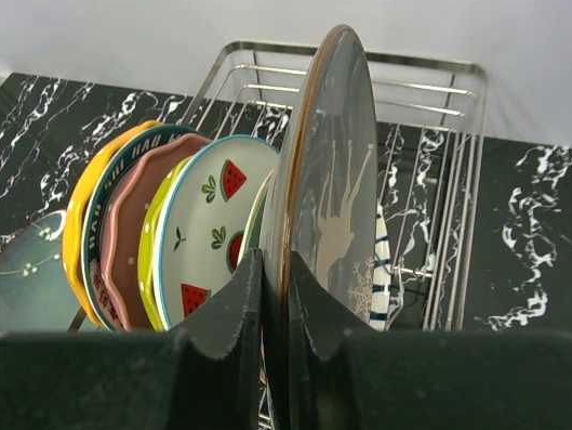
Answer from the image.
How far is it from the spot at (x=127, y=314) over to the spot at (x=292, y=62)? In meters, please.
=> 0.351 m.
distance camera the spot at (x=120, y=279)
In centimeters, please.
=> 31.8 cm.
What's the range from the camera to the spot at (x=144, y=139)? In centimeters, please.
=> 34.1 cm.
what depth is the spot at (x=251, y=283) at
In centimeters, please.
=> 11.0 cm.
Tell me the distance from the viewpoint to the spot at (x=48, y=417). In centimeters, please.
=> 3.0 cm.
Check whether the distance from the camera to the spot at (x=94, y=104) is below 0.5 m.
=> Nope.
